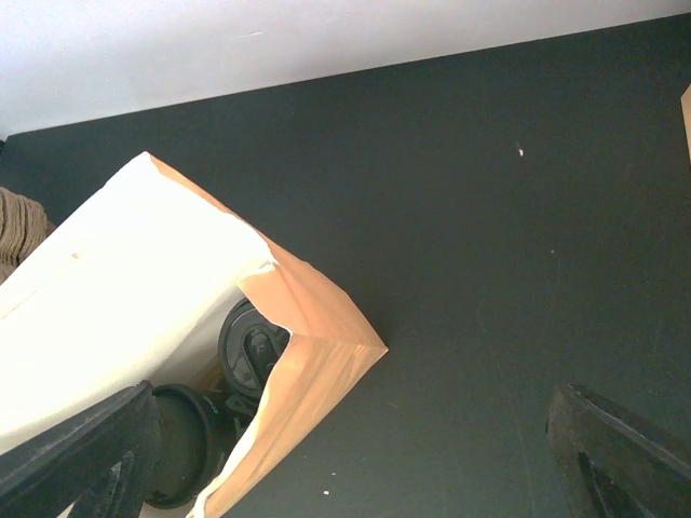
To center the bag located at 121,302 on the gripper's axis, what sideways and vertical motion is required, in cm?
13.3 cm to the left; 5.7 cm down
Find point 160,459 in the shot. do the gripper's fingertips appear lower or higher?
higher
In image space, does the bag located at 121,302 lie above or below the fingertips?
above
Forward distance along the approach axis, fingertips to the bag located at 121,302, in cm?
13.5 cm
